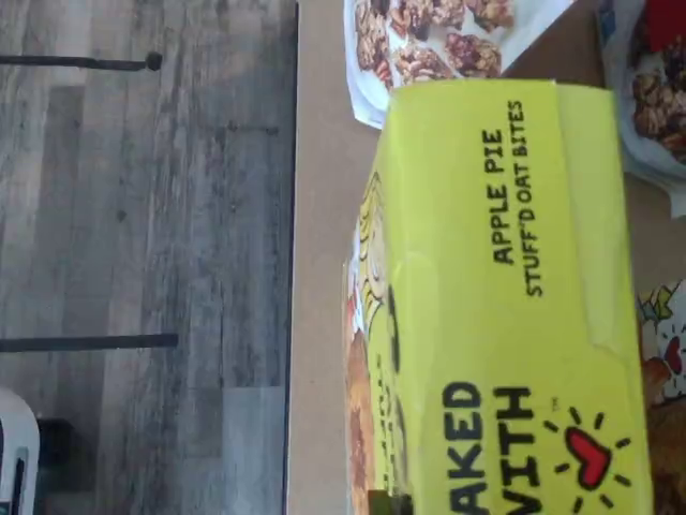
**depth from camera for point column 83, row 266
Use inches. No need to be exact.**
39 in

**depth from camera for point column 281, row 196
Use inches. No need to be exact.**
41 in

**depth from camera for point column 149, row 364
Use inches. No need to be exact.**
38 in

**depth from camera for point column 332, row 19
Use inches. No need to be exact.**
12 in

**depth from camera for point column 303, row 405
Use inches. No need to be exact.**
10 in

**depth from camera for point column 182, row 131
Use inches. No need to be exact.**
42 in

